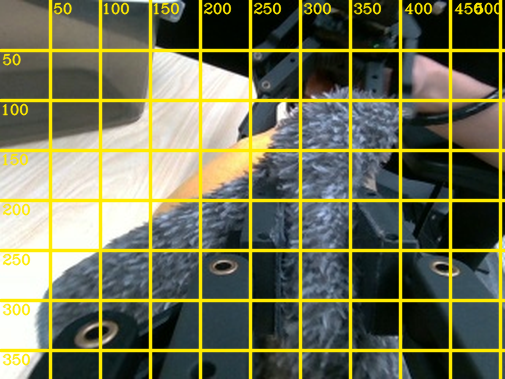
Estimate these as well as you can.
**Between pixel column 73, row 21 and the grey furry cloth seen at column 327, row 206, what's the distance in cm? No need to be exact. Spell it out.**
Twenty-five centimetres

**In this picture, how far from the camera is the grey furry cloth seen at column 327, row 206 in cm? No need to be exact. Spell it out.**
Nine centimetres

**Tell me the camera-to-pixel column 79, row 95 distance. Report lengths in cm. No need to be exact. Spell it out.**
Thirty centimetres

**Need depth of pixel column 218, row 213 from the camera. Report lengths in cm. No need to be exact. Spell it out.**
Eleven centimetres

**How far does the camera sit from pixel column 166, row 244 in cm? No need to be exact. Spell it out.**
Eleven centimetres

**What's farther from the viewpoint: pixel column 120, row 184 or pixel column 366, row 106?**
Pixel column 120, row 184

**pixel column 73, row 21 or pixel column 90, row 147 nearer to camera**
Pixel column 73, row 21

